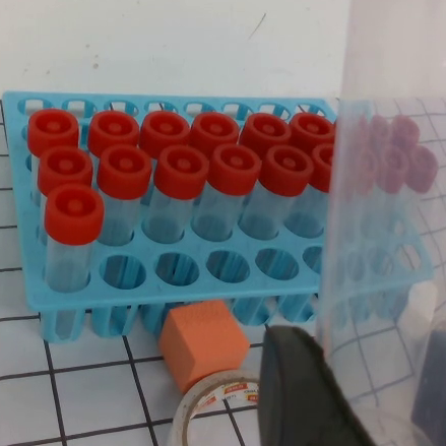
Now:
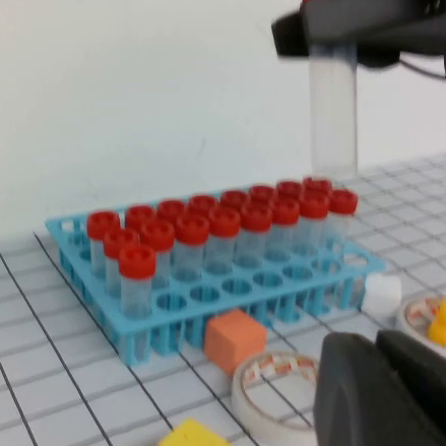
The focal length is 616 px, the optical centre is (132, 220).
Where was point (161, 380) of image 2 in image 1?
[83, 373]
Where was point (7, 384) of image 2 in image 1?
out of view
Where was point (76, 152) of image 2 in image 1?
[74, 1]
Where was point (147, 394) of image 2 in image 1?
[54, 394]
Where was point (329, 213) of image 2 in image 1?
[402, 187]
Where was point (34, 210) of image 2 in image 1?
[5, 71]
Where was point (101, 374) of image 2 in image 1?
[4, 344]
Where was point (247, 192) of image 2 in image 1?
[288, 122]
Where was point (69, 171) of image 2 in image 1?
[61, 26]
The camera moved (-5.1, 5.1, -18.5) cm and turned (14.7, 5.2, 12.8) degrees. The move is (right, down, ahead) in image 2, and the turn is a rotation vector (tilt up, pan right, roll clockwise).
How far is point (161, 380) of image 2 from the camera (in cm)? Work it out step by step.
Match in image 1: (83, 373)
Lens distortion: small
Corrected for the turn = (83, 373) rotated by (-14.7, -5.2, -12.8) degrees = (76, 573)
Shift in y = 573 − 380 = 193 px
Pixels from centre = 573 − 220 = 353 px
Depth = (focal length × move down − pixels from centre × move ahead) / shift = (616 × 5.1 − 353 × (-18.5)) / 193 = (3141.6 − (-6530.5)) / 193 = 9672.1 / 193 = 50.1 cm
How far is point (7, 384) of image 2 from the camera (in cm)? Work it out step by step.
Match in image 1: out of view, so can't triangulate
Estimated depth ≈ 48.9 cm
